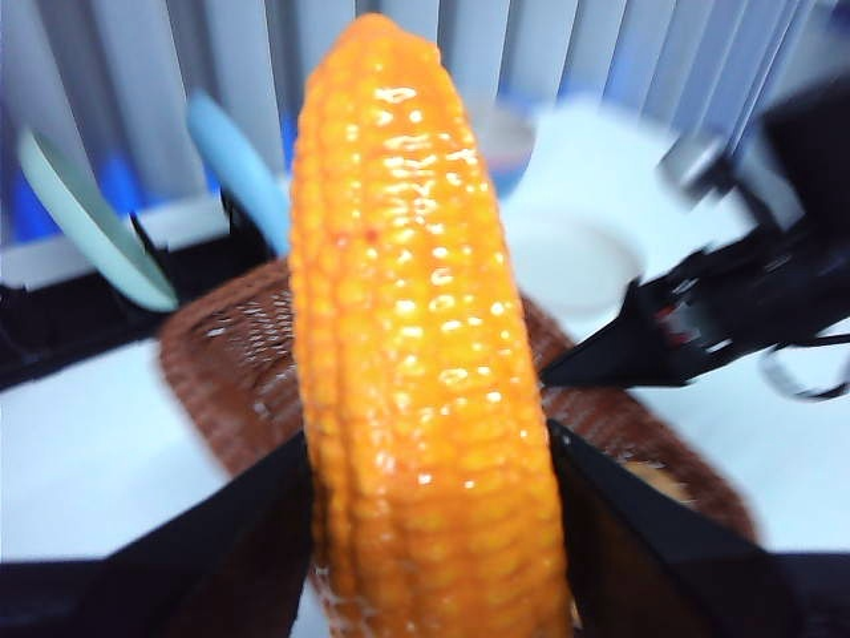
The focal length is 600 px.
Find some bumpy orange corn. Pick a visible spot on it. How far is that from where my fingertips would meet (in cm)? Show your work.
Where the fingertips would meet: pixel (434, 441), depth ~ 13.3 cm
Bumpy orange corn: pixel (419, 346), depth ~ 9.7 cm
Forward = object depth - fingertip depth = 9.7 - 13.3 = -3.6 cm
Right of the fingertips ~ -0.2 cm
Down from the fingertips ~ -2.3 cm
Total distance = sqrt(forward**2 + right**2 + down**2) = sqrt((-3.6)**2 + (-0.2)**2 + (-2.3)**2) = 4.3 cm
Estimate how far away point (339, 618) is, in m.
0.10
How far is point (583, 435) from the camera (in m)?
0.38
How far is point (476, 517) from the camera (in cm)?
9.5
